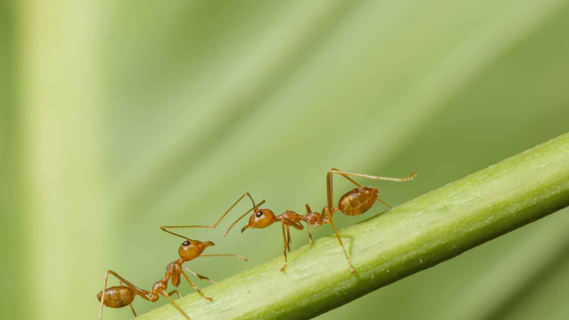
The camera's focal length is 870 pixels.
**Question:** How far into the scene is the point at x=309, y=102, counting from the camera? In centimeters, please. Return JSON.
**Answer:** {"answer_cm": 5.5}

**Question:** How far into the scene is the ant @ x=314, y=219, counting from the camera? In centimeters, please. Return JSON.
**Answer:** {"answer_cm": 4.9}

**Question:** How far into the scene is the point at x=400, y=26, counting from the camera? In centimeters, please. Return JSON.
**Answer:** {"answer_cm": 5.4}

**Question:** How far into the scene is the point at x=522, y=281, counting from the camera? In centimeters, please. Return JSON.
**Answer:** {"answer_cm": 5.4}

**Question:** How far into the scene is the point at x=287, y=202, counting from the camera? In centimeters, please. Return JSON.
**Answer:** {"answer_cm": 5.5}

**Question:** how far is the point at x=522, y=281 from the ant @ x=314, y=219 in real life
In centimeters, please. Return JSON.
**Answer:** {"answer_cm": 1.4}

